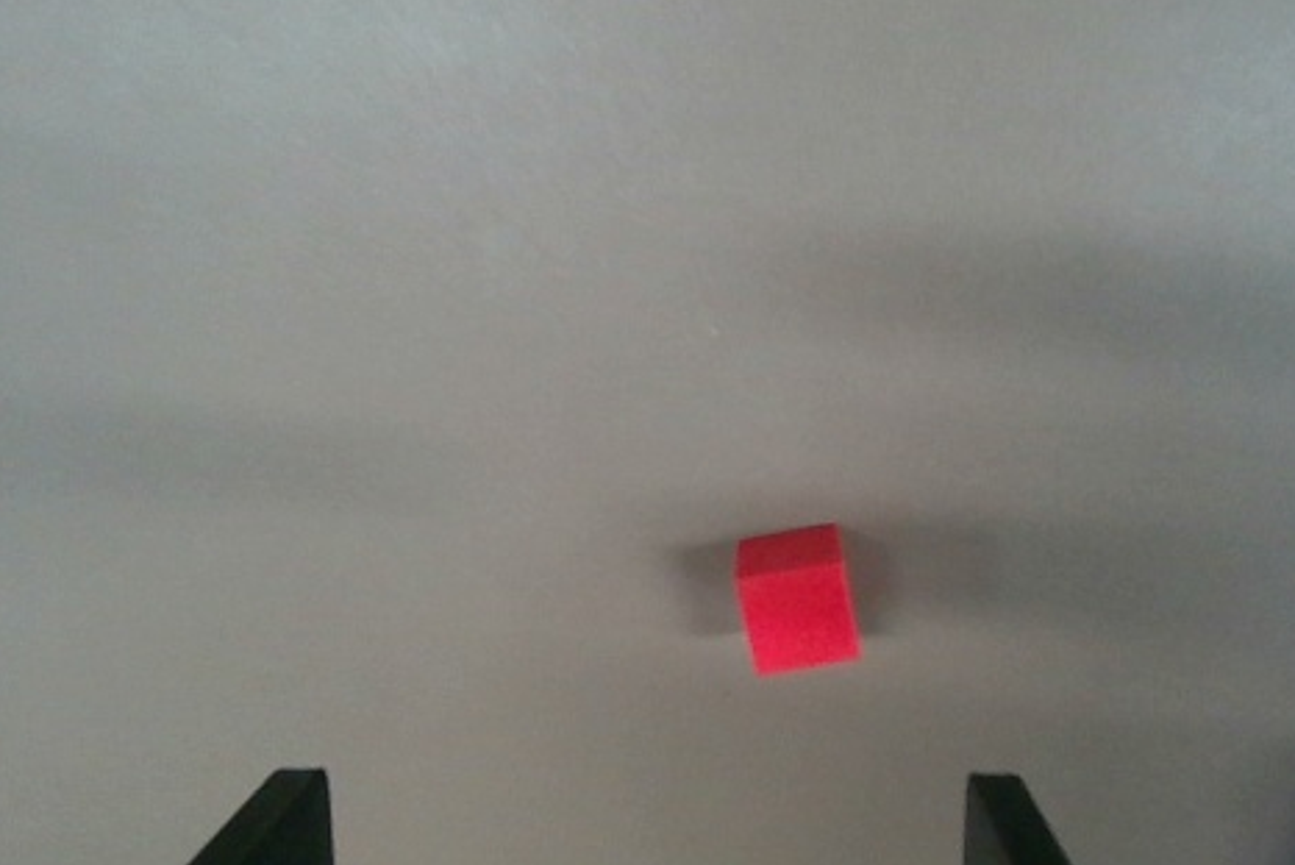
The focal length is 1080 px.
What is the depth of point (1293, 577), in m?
0.36
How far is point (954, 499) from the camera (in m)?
0.36
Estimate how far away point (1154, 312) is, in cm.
33.9
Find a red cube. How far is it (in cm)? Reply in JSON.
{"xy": [793, 574], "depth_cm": 33.8}
